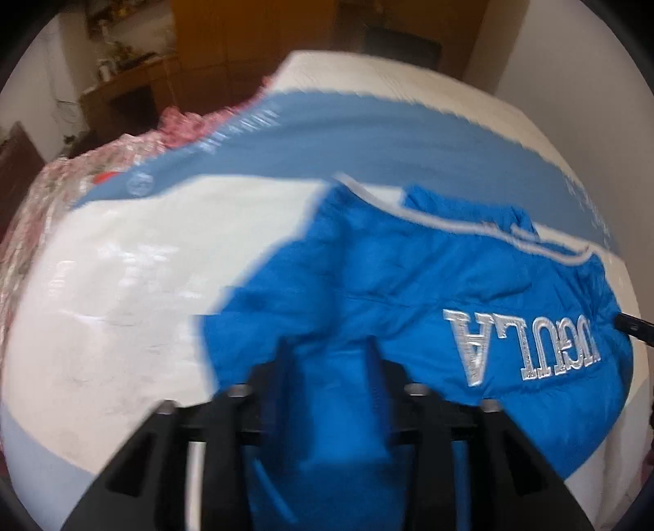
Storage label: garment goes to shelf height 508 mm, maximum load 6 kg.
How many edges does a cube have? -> A cube has twelve edges.
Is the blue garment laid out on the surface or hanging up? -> Laid out on the surface
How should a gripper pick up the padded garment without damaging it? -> Pinch a fabric fold gently and lift slowly
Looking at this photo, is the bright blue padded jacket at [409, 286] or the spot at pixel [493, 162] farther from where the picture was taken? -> the spot at pixel [493, 162]
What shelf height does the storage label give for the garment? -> 508 mm
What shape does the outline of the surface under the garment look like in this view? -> Round
